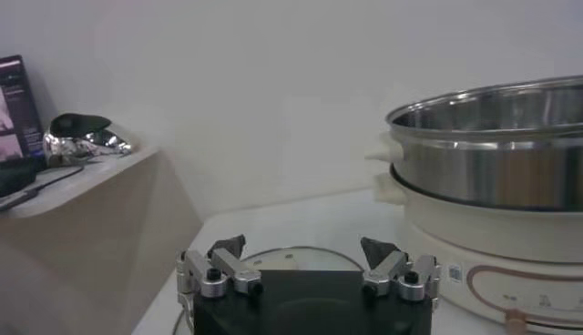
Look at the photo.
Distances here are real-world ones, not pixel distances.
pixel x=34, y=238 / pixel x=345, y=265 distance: 859 millimeters.
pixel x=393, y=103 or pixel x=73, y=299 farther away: Pixel x=73, y=299.
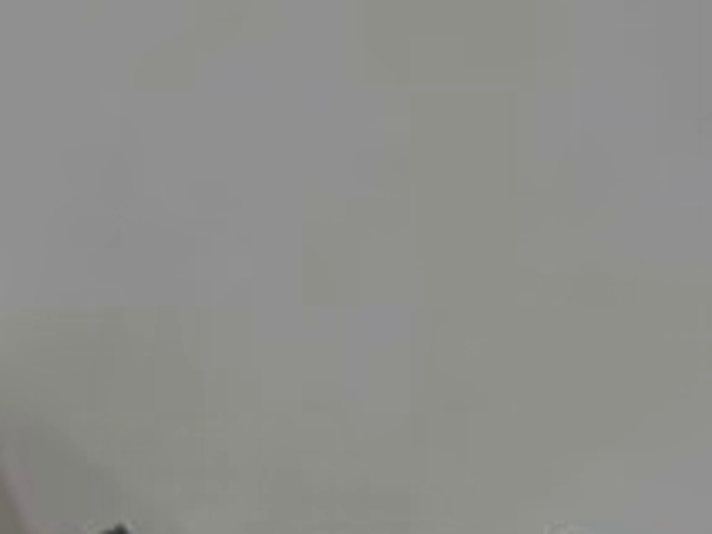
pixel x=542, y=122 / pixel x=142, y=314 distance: 276 millimeters.
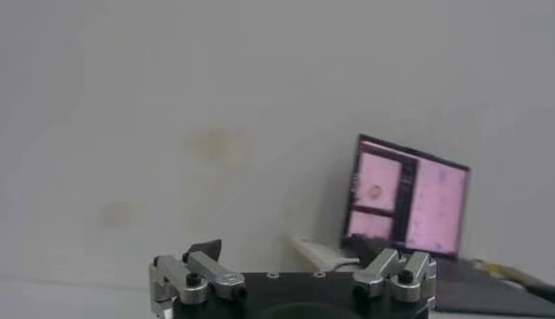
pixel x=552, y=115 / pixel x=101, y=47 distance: 1221 millimeters.
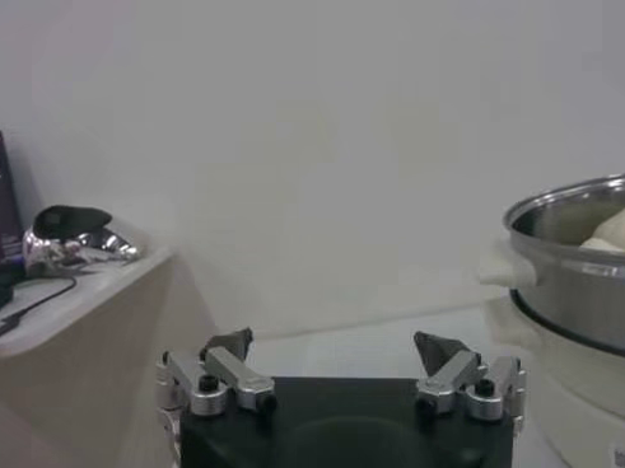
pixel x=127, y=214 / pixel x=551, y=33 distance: 736 millimeters.
